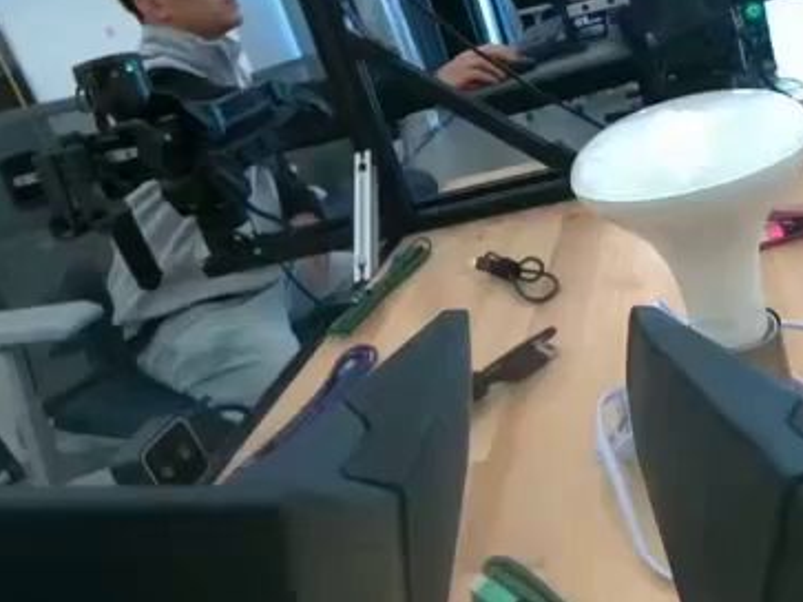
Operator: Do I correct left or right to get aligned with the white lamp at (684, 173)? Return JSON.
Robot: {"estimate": "right"}
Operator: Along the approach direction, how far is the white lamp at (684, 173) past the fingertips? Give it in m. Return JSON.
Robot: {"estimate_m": 0.147}
